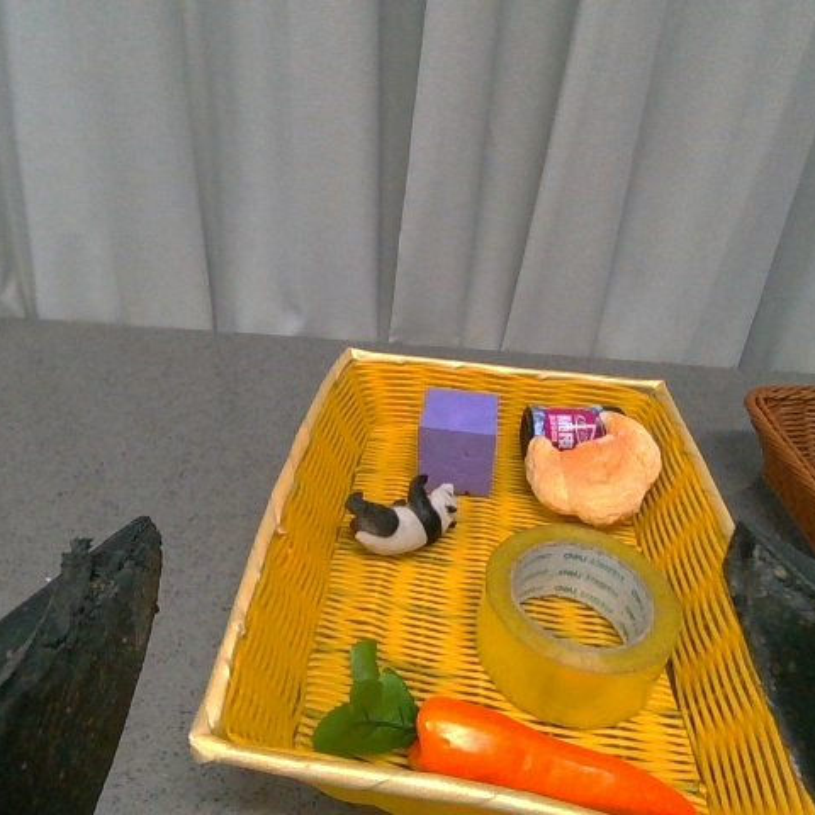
Question: The tape stays where it is. Does the basket near (313, 595) need to be moved left or right to reach it?
Answer: right

Question: Which vertical direction in the frame moves the gripper toward the basket near (313, 595)?
Answer: down

Question: I need the gripper to get away from the tape. In the image, should it go down or up?
Answer: up

